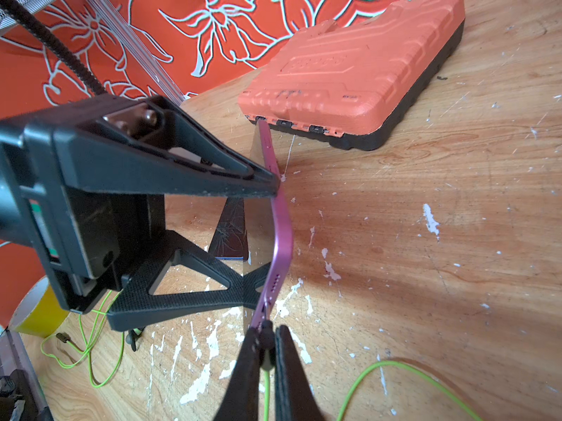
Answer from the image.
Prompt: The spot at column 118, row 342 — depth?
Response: 29.8 cm

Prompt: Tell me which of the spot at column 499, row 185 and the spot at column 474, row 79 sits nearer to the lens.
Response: the spot at column 499, row 185

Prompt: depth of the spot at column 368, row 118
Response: 23.4 cm

